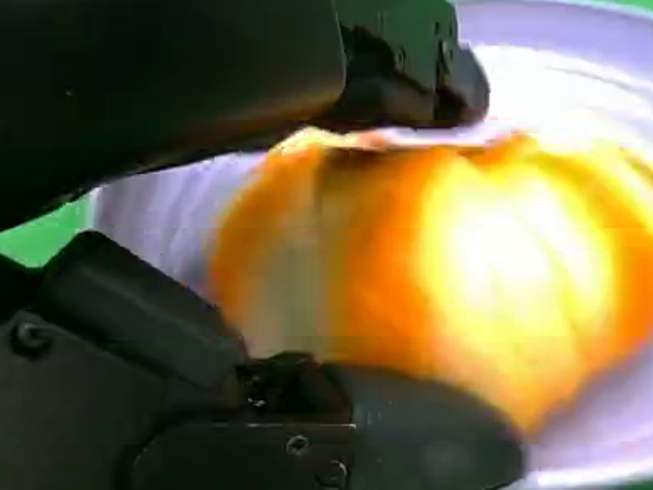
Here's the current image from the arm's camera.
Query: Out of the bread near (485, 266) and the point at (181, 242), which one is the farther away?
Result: the point at (181, 242)
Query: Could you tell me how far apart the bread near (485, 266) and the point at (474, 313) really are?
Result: 0.9 centimeters
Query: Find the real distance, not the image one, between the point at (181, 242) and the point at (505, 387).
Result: 10.2 centimeters
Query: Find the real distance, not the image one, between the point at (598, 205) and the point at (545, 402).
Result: 4.2 centimeters
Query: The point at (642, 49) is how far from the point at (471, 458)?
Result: 16.5 centimeters
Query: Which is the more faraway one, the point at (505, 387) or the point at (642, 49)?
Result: the point at (642, 49)
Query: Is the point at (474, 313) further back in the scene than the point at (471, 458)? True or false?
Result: true
